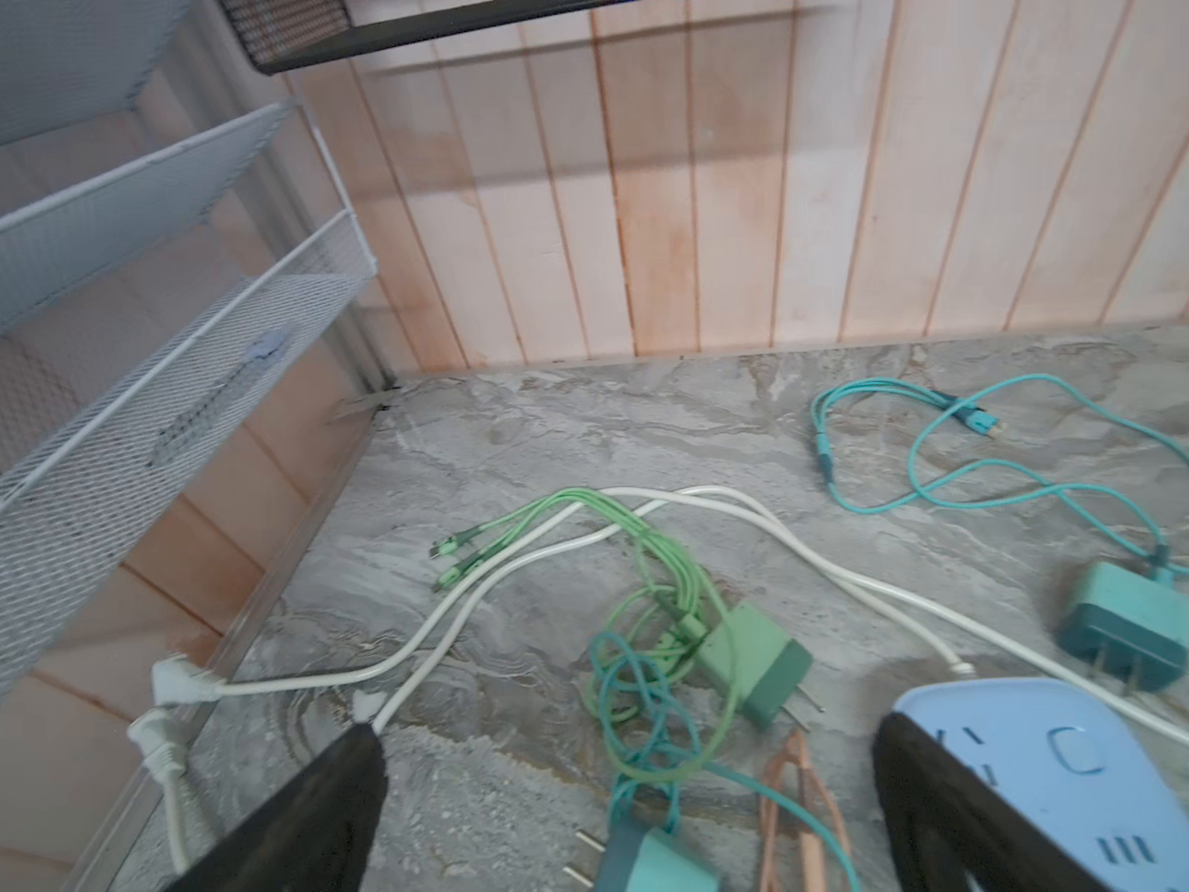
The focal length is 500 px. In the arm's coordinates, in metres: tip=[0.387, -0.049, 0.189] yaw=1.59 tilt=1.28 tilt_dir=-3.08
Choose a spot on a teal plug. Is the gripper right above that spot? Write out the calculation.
Teal plug: pixel (654, 856)
Spot straight below the gripper: below the picture
Gap right in the picture ~ -0.009 m
Gap up in the picture ~ 0.008 m
Picture right, in the arm's axes = (cos(yaw), sin(yaw)) = (cos(1.59), sin(1.59)) = (-0.019, 1.000)
Picture up, in the arm's axes = (-sin(yaw), cos(yaw)) = (-1.000, -0.019)
Move = gap right * picture right + gap up * picture up = -0.009 * (-0.019, 1.000) + 0.008 * (-1.000, -0.019) = (-0.008, -0.009) m
Target = tip + move = (0.387, -0.049) + (-0.008, -0.009) = (0.379, -0.058) m
Distance to move = sqrt((-0.008)**2 + (-0.009)**2) = 0.012 m
Lined up (within 0.02 m)? 0.012 < 0.02, so yes
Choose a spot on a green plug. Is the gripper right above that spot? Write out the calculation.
Green plug: pixel (754, 663)
Spot straight below the gripper: below the picture
Gap right in the picture ~ 0.046 m
Gap up in the picture ~ 0.081 m
Picture right, in the arm's axes = (cos(yaw), sin(yaw)) = (cos(1.59), sin(1.59)) = (-0.019, 1.000)
Picture up, in the arm's axes = (-sin(yaw), cos(yaw)) = (-1.000, -0.019)
Move = gap right * picture right + gap up * picture up = 0.046 * (-0.019, 1.000) + 0.081 * (-1.000, -0.019) = (-0.082, 0.044) m
Target = tip + move = (0.387, -0.049) + (-0.082, 0.044) = (0.305, -0.005) m
Distance to move = sqrt((-0.082)**2 + 0.044**2) = 0.093 m
Lined up (within 0.02 m)? 0.093 >= 0.02, so no
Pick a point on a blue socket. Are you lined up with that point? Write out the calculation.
Blue socket: pixel (1085, 771)
Spot straight below the gripper: below the picture
Gap right in the picture ~ 0.169 m
Gap up in the picture ~ 0.029 m
Picture right, in the arm's axes = (cos(yaw), sin(yaw)) = (cos(1.59), sin(1.59)) = (-0.019, 1.000)
Picture up, in the arm's axes = (-sin(yaw), cos(yaw)) = (-1.000, -0.019)
Move = gap right * picture right + gap up * picture up = 0.169 * (-0.019, 1.000) + 0.029 * (-1.000, -0.019) = (-0.032, 0.168) m
Target = tip + move = (0.387, -0.049) + (-0.032, 0.168) = (0.355, 0.119) m
Distance to move = sqrt((-0.032)**2 + 0.168**2) = 0.171 m
Lined up (within 0.02 m)? 0.171 >= 0.02, so no
